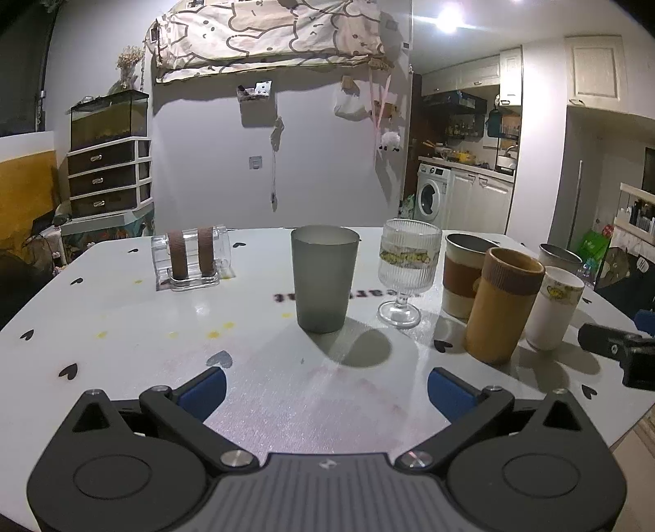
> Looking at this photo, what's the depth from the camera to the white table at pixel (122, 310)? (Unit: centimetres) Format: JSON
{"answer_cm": 37.6}
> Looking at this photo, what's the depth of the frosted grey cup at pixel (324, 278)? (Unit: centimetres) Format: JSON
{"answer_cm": 32.7}
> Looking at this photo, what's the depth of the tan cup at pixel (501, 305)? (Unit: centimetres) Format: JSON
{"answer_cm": 28.4}
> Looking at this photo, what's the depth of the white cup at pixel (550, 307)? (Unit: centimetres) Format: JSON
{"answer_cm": 30.3}
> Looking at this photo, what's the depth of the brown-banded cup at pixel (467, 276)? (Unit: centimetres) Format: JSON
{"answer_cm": 36.7}
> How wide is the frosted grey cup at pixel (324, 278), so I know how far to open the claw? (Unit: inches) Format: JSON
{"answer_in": 2.6}
